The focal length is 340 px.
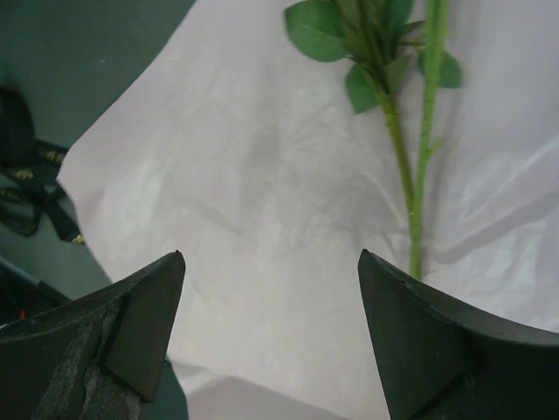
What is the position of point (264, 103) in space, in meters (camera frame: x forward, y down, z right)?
(0.262, -0.084, -0.012)

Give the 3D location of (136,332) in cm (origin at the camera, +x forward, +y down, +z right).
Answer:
(9.7, 3.4, -4.1)

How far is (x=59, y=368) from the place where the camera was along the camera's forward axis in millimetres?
62

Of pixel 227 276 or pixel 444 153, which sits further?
pixel 227 276

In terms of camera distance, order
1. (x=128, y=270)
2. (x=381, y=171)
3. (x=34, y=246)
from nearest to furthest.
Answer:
(x=381, y=171), (x=128, y=270), (x=34, y=246)

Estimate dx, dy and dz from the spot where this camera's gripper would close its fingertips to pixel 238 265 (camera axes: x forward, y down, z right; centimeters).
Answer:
(14.2, 2.4, -3.1)

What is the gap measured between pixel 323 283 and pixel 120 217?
7.96 inches

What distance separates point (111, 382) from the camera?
0.270 ft

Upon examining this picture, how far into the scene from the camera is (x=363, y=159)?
0.235 m

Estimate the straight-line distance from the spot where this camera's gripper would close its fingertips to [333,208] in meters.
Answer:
0.112

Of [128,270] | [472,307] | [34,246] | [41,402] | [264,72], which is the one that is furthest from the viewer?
[34,246]

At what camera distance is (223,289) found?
301mm

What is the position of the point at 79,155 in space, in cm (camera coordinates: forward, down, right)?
(33.4, -5.7, -19.7)

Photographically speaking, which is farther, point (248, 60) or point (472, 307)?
point (248, 60)

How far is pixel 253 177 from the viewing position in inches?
10.84

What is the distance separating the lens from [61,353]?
0.063 meters

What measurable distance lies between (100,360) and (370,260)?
95mm

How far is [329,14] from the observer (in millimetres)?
215

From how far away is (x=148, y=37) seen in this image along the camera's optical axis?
1.001 ft

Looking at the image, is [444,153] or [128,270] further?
[128,270]

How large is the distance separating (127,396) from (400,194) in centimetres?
19.3

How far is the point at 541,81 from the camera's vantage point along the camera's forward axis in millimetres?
184

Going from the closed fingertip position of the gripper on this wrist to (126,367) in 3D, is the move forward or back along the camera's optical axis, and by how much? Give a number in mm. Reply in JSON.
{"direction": "back", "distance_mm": 59}

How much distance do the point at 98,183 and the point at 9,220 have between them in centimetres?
22.0

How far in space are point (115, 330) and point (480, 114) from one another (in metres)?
0.215

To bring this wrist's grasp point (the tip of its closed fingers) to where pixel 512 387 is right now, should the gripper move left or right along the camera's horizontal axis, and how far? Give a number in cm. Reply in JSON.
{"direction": "right", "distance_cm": 4.2}

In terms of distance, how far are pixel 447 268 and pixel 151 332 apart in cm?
18.6
